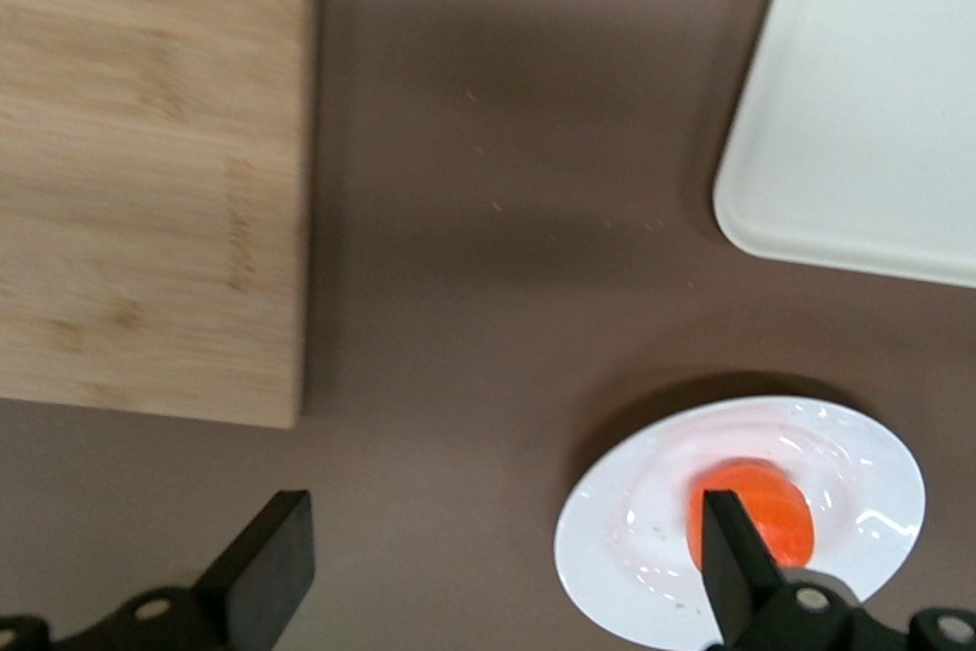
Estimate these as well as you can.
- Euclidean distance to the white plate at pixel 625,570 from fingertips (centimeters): 31
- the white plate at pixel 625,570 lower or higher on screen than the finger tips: lower
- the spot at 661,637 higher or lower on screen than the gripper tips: lower
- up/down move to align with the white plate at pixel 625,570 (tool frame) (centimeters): down: 17
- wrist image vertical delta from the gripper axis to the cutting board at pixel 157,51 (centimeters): up: 13
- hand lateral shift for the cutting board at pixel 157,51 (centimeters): left: 15
